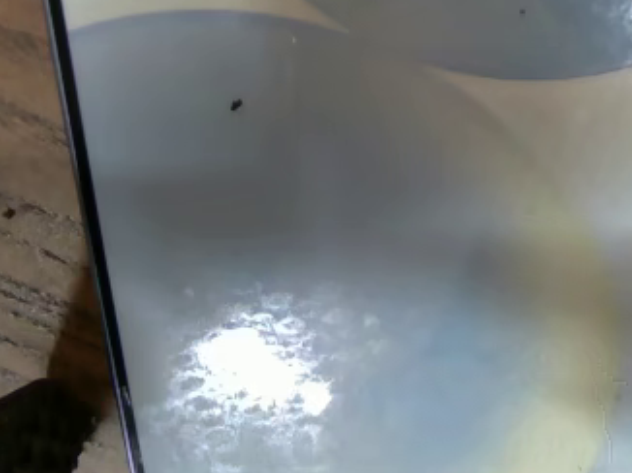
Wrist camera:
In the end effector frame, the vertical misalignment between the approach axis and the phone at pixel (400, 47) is 5.5 centimeters up.
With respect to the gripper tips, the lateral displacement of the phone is 0.3 centimeters right.
